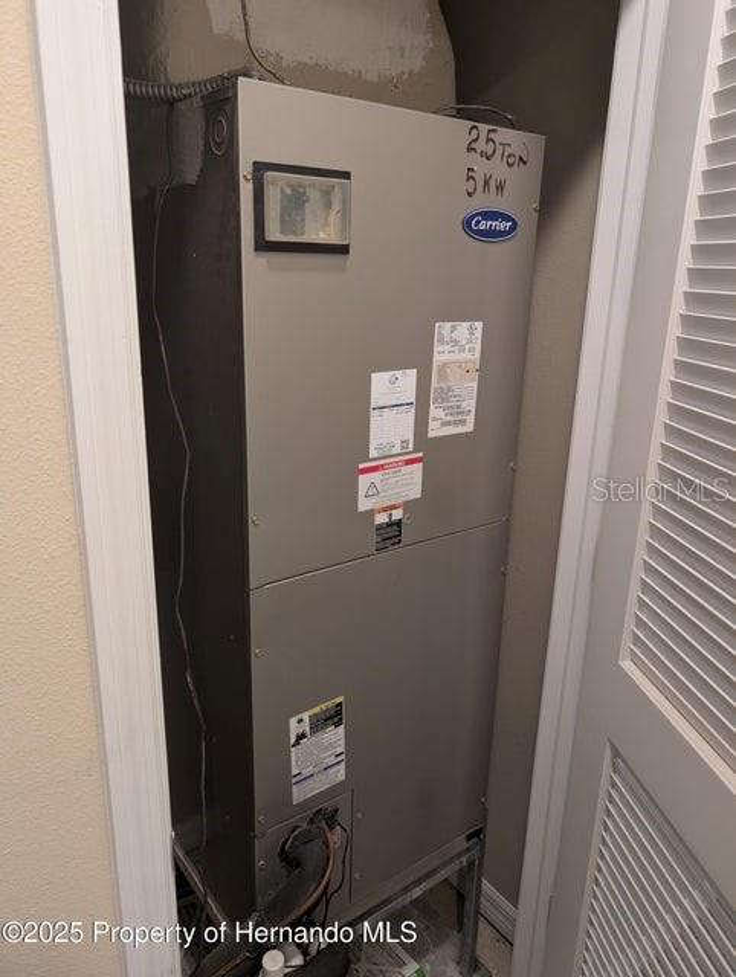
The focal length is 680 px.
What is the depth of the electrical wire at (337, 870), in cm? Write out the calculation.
Edge pixels: (337, 818), (331, 920)
True span ≈ 17.7 cm
Apparent span = √((337 - 331)² + (920 - 818)²) = 102 px
Depth = focal length · true span / apparent span = 680 · 17.7 / 102 = 118.0 cm
